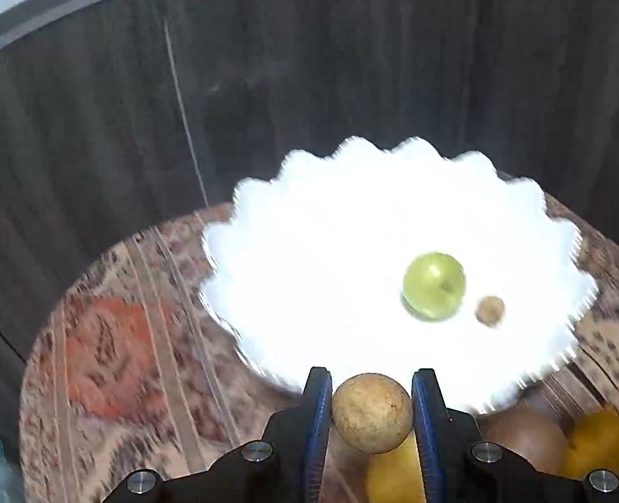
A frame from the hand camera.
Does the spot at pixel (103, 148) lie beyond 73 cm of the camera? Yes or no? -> No
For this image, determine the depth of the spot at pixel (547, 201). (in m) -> 0.386 m
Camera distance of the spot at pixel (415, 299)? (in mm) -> 265 mm
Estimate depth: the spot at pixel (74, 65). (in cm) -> 33.6 cm
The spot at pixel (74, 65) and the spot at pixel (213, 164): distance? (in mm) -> 228 mm
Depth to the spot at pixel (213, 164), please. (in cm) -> 48.9 cm
